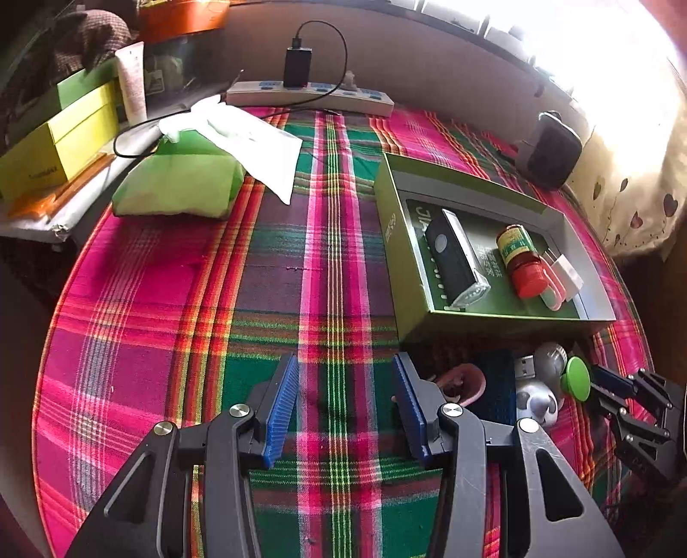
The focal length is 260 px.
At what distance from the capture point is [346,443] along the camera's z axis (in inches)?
4.42

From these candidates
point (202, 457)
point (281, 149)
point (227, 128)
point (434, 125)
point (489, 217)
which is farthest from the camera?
point (434, 125)

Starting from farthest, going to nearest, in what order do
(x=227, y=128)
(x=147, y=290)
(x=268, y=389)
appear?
1. (x=227, y=128)
2. (x=147, y=290)
3. (x=268, y=389)

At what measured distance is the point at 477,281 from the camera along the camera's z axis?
0.14m

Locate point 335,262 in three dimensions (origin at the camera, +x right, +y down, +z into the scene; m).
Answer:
(-0.004, -0.019, 0.169)

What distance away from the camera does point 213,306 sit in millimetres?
137

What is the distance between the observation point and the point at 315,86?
32.6 centimetres

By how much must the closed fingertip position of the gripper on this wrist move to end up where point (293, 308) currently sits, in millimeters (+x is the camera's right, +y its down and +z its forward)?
(-28, -25, 16)

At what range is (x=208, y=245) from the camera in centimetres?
15.9

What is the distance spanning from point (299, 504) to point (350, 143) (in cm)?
31.4

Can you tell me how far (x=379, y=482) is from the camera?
102mm

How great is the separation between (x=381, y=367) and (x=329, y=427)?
4.3cm

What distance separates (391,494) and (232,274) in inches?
5.94

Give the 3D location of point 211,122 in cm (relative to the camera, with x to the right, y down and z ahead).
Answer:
(-11.4, -14.8, 17.4)

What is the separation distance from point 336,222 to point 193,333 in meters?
0.12

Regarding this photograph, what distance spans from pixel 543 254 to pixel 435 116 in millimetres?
378

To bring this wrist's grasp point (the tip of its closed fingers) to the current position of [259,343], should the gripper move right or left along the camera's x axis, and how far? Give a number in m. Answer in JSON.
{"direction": "left", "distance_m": 0.044}

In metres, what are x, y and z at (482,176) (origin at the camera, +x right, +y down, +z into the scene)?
(0.189, -0.156, 0.297)

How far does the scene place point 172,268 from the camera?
14.4 centimetres

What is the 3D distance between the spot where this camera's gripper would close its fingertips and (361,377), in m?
0.01

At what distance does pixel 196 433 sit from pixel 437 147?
397mm

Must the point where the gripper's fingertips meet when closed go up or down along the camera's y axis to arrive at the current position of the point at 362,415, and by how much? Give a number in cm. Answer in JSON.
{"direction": "down", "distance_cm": 2.7}

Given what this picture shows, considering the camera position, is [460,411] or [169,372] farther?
[169,372]

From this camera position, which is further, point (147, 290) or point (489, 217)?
point (489, 217)

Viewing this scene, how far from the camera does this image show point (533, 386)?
0.12m

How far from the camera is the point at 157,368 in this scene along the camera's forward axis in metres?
0.11

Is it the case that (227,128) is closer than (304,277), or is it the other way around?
(304,277)
